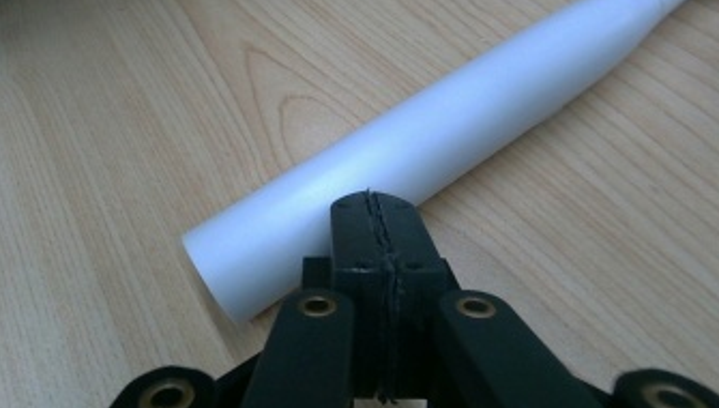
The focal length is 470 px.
<question>Find which of the spot at pixel (x=400, y=275) and the spot at pixel (x=604, y=232) lies farther from the camera.</question>
<answer>the spot at pixel (x=604, y=232)</answer>
<question>What depth does the camera see the spot at pixel (x=340, y=56) at?</question>
<answer>approximately 15.8 centimetres</answer>
<question>Give me the range from the camera to the spot at pixel (x=125, y=198).</question>
<answer>approximately 13.4 centimetres</answer>
<question>distance from camera to the spot at pixel (x=404, y=338)?</question>
<answer>approximately 7.5 centimetres</answer>
<question>For this image, determine the depth of the spot at pixel (x=404, y=241).</question>
<answer>approximately 8.1 centimetres</answer>
<question>At what distance from the camera does the spot at pixel (x=692, y=346) appear?</question>
<answer>approximately 10.8 centimetres</answer>
<question>In three-dimensional space, how far apart are the spot at pixel (x=400, y=275) and the spot at pixel (x=404, y=338)?</question>
<answer>approximately 1.0 centimetres</answer>
